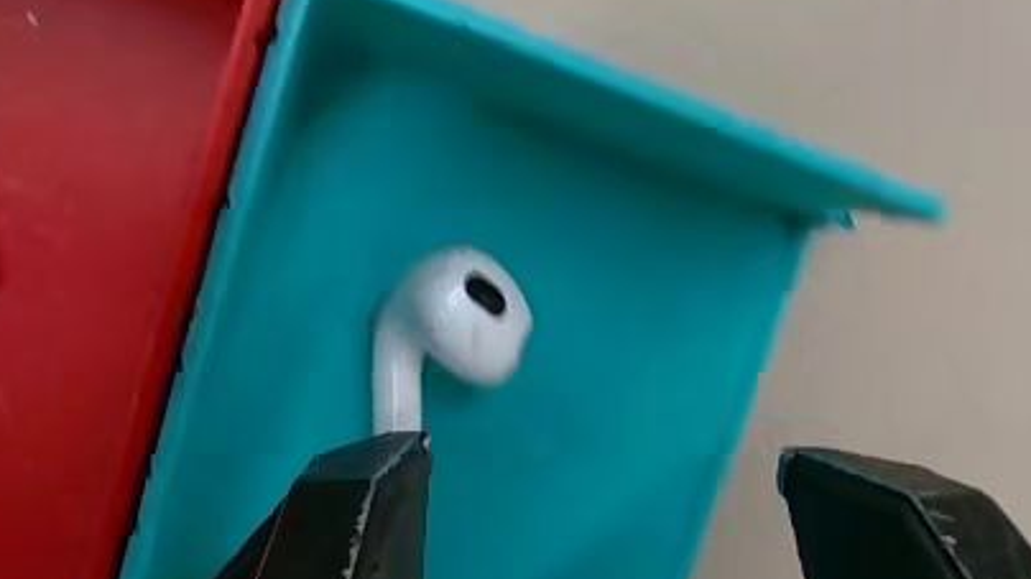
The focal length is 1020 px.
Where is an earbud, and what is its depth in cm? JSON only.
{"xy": [440, 325], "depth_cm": 12.1}
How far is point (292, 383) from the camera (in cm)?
12.5
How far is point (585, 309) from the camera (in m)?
0.132
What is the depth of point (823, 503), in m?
0.097
